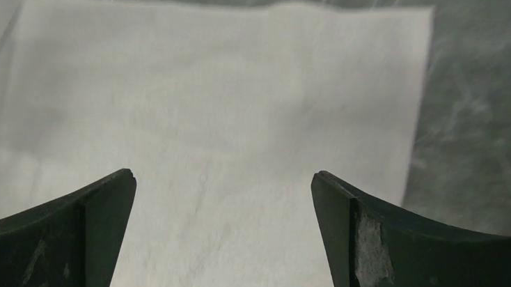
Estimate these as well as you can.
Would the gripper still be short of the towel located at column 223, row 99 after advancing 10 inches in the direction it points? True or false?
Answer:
False.
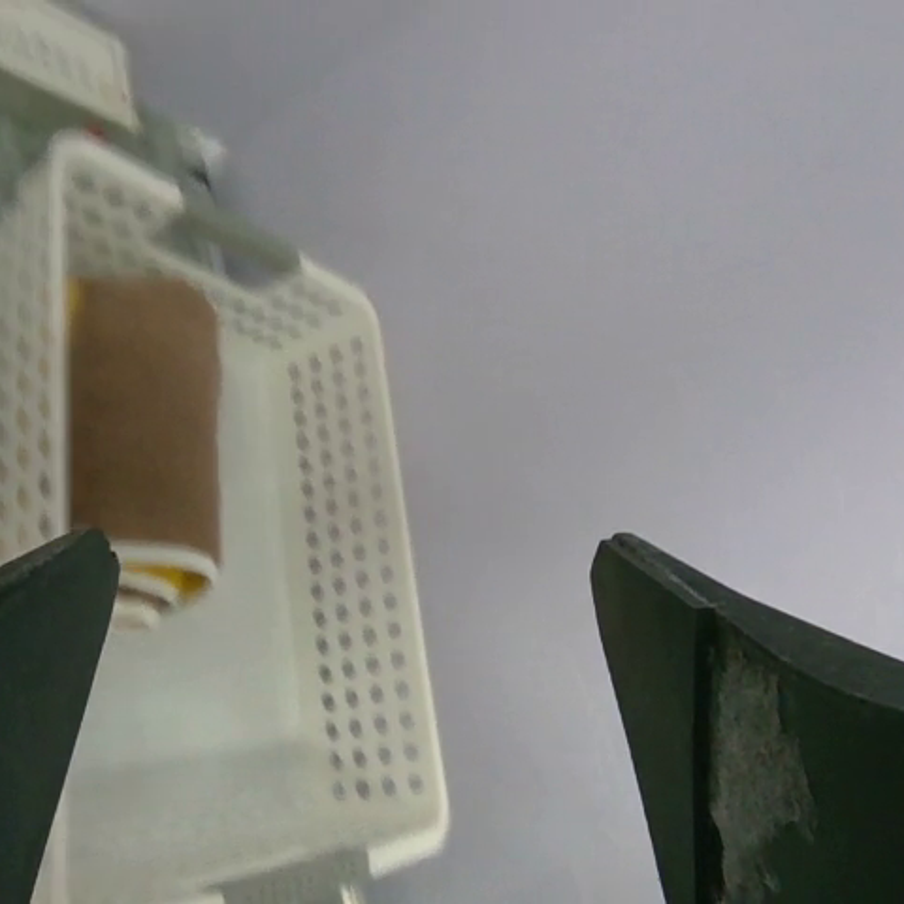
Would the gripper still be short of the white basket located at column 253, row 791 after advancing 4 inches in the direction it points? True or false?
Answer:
False.
